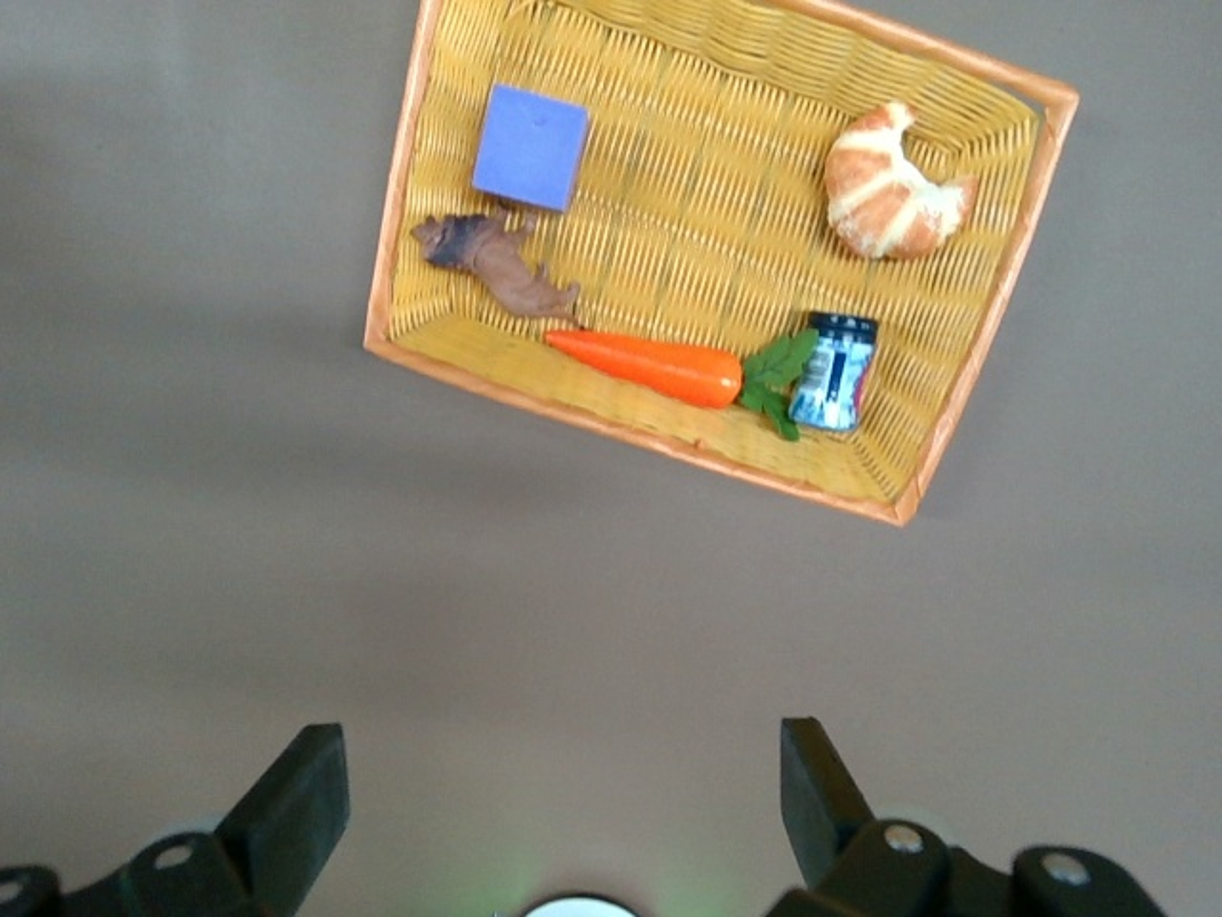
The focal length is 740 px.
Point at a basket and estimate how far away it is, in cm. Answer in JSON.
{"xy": [694, 237], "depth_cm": 51.9}
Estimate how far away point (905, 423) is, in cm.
50.9
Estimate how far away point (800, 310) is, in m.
0.528
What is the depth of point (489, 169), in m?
0.457
